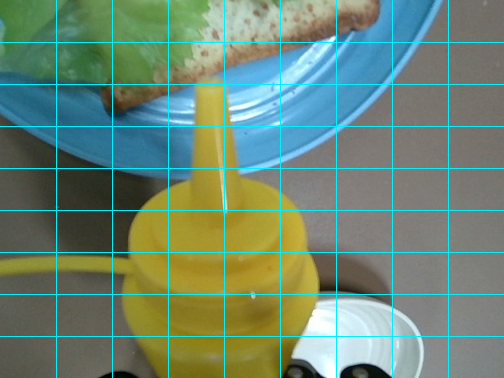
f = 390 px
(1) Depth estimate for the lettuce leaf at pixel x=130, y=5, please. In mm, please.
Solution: 130 mm
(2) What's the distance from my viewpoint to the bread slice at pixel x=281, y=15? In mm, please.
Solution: 151 mm
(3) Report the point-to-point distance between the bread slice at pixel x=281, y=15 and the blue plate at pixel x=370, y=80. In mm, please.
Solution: 50 mm
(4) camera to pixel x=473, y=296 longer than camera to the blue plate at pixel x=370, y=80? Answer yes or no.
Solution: yes
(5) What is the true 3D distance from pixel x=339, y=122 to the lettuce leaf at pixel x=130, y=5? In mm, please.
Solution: 94 mm
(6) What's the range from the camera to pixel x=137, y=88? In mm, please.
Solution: 150 mm
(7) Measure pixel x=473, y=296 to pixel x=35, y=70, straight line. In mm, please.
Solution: 336 mm
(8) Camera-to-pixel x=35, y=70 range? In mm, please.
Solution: 133 mm
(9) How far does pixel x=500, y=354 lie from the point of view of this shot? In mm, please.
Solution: 370 mm
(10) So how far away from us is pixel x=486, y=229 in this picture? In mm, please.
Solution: 276 mm
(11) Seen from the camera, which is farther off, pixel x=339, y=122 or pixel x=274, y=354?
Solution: pixel x=339, y=122
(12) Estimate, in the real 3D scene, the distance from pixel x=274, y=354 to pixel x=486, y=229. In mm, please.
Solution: 238 mm
